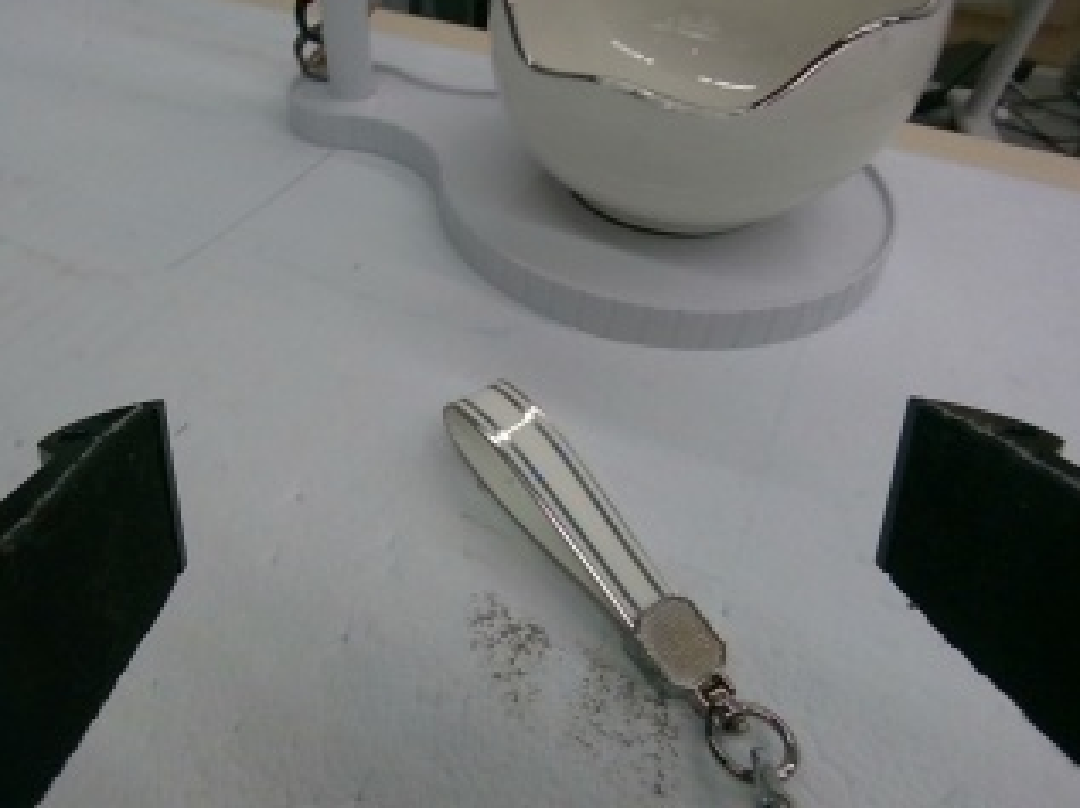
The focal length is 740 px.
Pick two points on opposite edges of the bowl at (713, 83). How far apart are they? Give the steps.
Actual span ≈ 11.6 cm
Edge pixels: (509, 112), (907, 112)
Span in pixels = 907 - 509 = 398 px
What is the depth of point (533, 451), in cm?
18.0
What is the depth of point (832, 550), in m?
0.18
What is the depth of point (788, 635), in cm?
16.7
